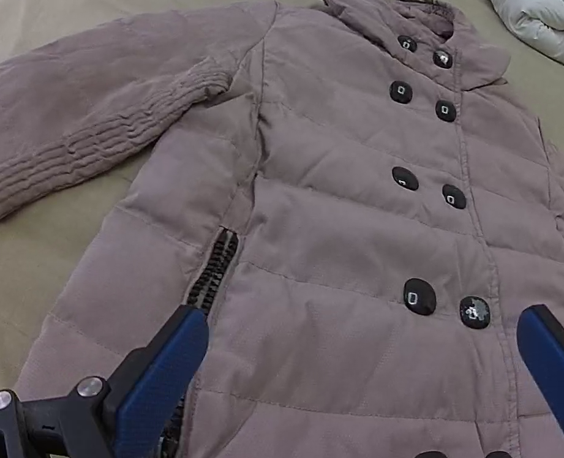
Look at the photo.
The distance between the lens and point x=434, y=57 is 42.7 centimeters.
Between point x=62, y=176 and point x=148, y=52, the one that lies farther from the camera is point x=148, y=52.
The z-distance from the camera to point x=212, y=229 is 25.3 centimeters.
